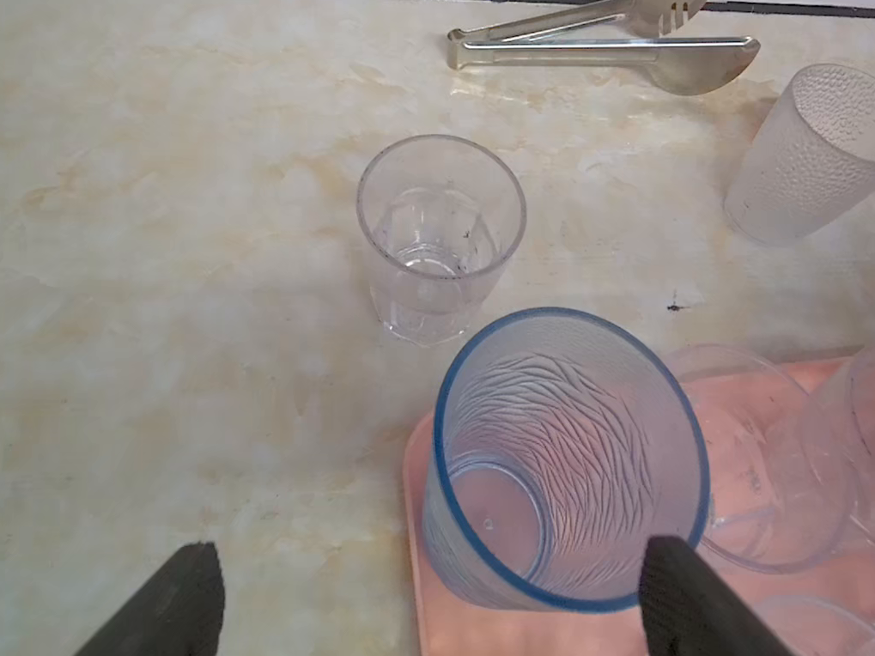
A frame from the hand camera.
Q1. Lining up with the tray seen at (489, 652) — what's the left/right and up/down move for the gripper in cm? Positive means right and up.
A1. +3.0, -18.1

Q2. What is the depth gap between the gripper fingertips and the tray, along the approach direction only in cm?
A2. 9.3

